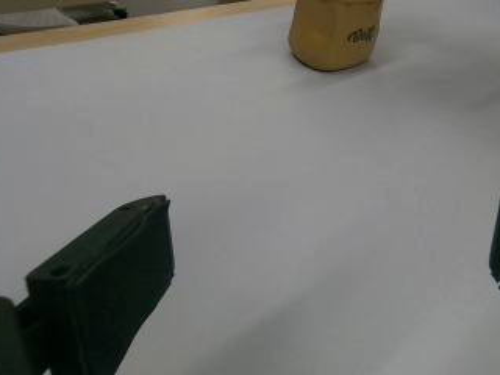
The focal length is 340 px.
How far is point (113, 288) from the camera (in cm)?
6.5
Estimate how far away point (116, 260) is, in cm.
6.6
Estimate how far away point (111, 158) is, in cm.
20.6
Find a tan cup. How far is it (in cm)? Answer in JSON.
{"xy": [335, 25], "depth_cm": 28.2}
